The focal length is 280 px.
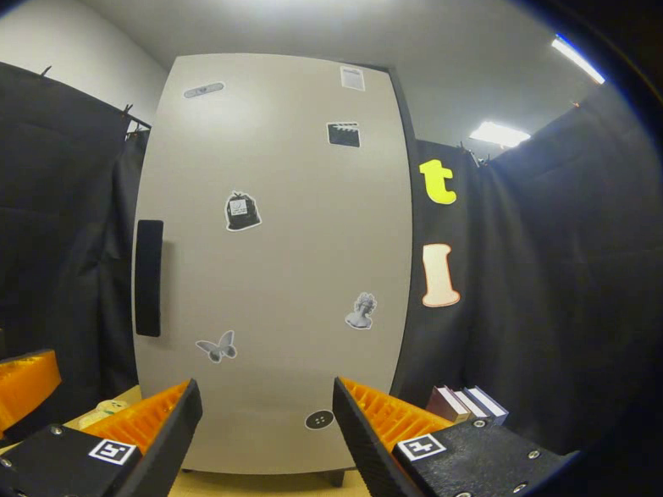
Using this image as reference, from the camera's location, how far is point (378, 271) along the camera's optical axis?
318 mm

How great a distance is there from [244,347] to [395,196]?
27.0 cm

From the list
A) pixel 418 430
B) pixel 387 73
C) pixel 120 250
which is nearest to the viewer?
pixel 418 430

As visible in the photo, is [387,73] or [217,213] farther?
[387,73]

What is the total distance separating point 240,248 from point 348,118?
235mm

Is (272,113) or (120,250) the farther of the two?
(120,250)

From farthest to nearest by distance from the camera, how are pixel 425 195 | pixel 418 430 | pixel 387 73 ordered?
pixel 425 195 > pixel 387 73 > pixel 418 430

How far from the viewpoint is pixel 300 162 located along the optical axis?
297 millimetres

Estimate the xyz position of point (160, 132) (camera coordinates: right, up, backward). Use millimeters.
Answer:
(-191, 164, -247)

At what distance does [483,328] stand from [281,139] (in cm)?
102.1

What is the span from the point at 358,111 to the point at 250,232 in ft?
0.776

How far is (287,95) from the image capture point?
298 millimetres

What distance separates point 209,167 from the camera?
265 mm

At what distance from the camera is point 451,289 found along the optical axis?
3.262ft

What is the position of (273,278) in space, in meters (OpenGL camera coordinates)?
(-0.061, -0.036, -0.280)

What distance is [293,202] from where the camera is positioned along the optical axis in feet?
0.958

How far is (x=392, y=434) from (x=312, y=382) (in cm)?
22.7

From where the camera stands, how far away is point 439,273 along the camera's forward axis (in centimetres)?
102.6

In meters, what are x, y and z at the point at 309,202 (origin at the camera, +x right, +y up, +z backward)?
(-0.023, 0.058, -0.298)

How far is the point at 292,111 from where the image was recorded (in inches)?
11.76

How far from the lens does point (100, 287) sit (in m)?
0.574

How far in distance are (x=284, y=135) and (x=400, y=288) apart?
0.822ft

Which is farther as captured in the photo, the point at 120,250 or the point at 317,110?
the point at 120,250
